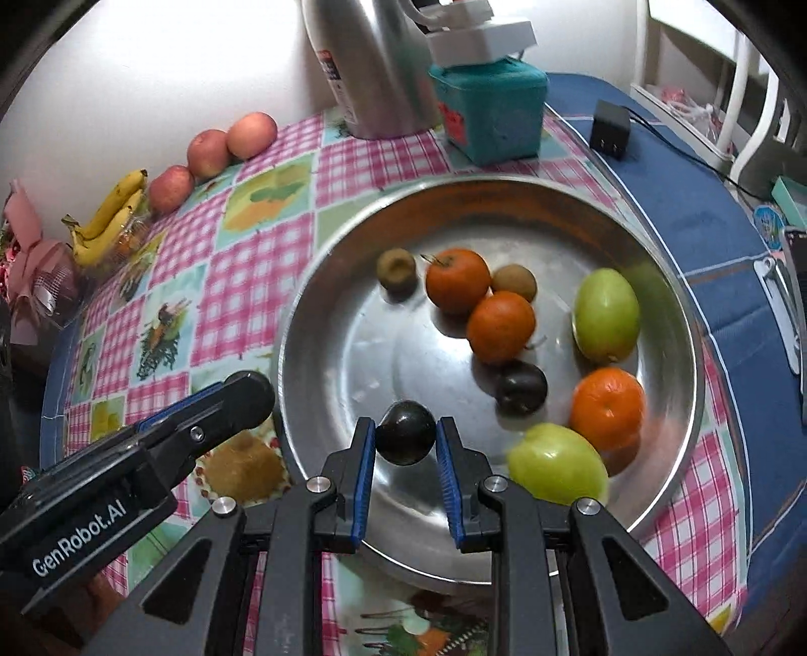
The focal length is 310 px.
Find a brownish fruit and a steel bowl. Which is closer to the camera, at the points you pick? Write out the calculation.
Brownish fruit: pixel (458, 274), depth ≈ 14.9 cm
Steel bowl: pixel (357, 349), depth ≈ 18.1 cm
Comparison: 14.9 < 18.1
Closer to the camera: brownish fruit
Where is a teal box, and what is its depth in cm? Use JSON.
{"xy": [492, 105], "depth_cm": 16.3}
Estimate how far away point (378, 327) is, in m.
0.18
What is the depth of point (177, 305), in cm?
24.7
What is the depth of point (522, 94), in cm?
15.4
